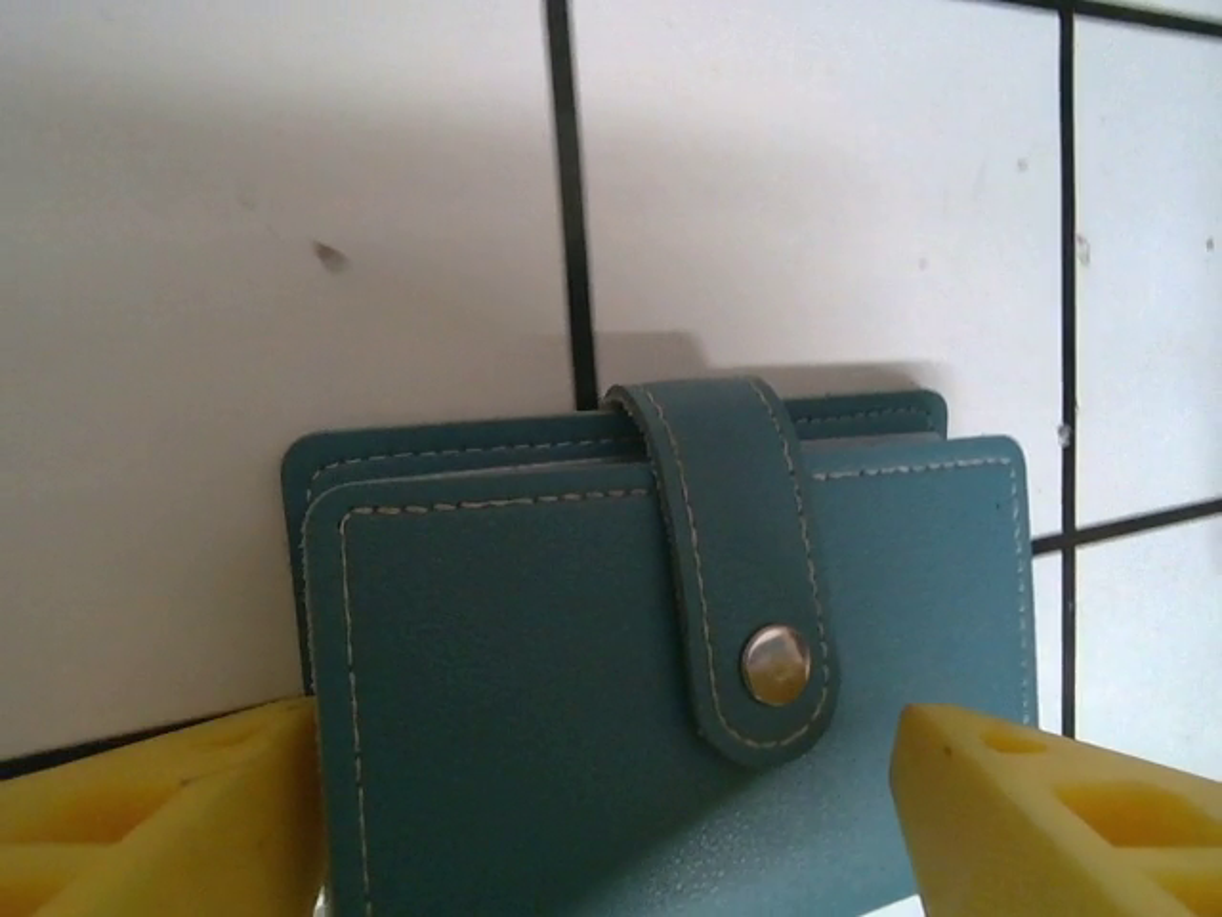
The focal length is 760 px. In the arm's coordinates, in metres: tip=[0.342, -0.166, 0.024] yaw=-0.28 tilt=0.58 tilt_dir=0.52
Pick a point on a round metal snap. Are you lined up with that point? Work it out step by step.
Round metal snap: at (776, 663)
Where the gripper would land: (618, 738)
Gap right in the picture ≈ 0.012 m
Gap up in the picture ≈ 0.013 m
Picture right, in the arm's axes = (cos(yaw), sin(yaw)) = (cos(-0.28), sin(-0.28)) = (0.961, -0.276)
Picture up, in the arm's axes = (-sin(yaw), cos(yaw)) = (0.276, 0.961)
Move = gap right · picture right + gap up · picture up = 0.012 · (0.961, -0.276) + 0.013 · (0.276, 0.961) = (0.015, 0.009) m
Target = tip + move = (0.342, -0.166) + (0.015, 0.009) = (0.357, -0.157) m
Length of the move = √(0.015² + 0.009²) = 0.017 m
Lined up (within 0.02 m)? 0.017 < 0.02, so yes
